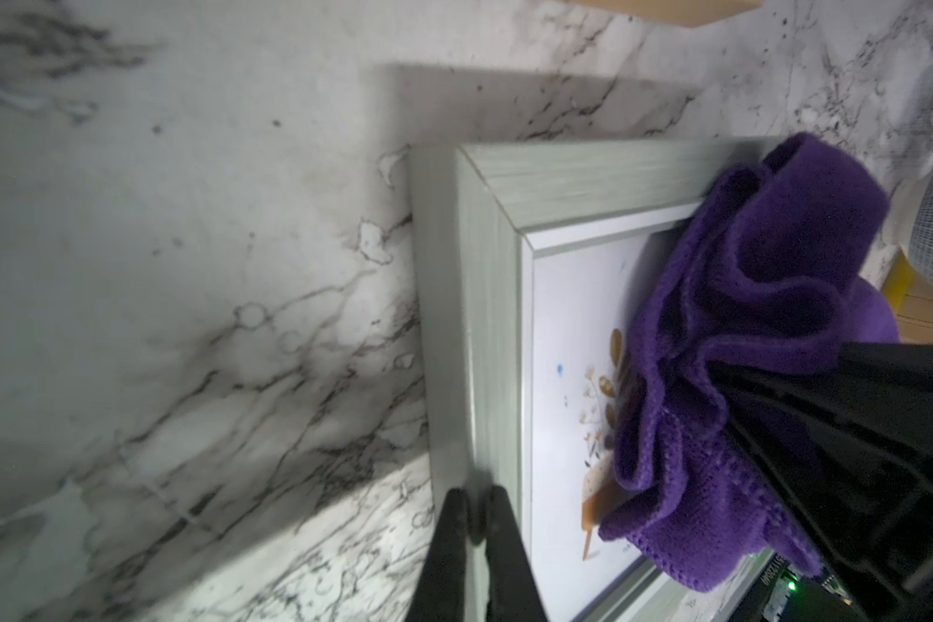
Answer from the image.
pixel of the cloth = x=757, y=315
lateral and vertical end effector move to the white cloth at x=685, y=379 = Not visible
